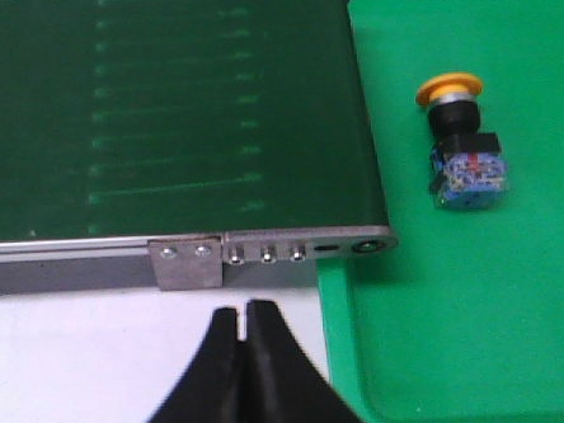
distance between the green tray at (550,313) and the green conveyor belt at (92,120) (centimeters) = 26.0
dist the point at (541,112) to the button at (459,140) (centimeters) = 8.8
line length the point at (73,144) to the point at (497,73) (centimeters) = 28.0
